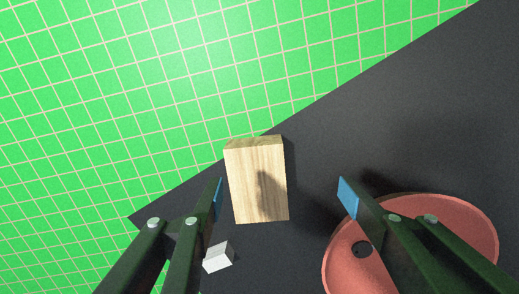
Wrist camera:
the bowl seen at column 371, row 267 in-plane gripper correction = 0.118 metres to the right, 0.150 metres down
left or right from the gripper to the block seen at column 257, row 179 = left
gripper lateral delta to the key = 0.103 metres to the right
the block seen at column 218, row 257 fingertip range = 0.154 metres
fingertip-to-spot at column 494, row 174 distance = 0.239 metres
